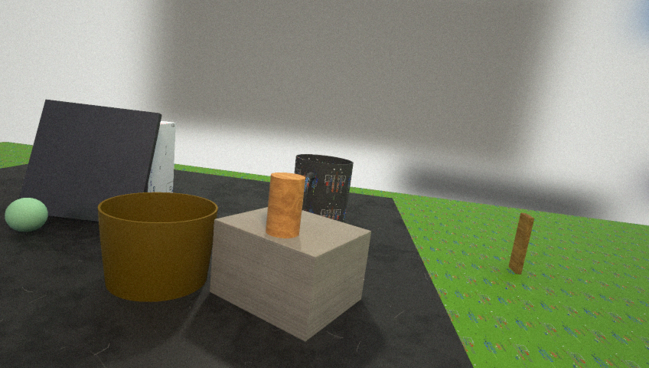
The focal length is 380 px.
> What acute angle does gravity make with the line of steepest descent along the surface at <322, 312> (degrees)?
0
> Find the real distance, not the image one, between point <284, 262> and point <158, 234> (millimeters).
117
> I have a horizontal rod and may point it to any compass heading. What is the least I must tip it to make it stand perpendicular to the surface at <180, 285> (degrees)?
6
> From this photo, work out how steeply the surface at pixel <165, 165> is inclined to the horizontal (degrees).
90
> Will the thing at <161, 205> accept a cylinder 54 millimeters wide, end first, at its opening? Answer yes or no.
yes
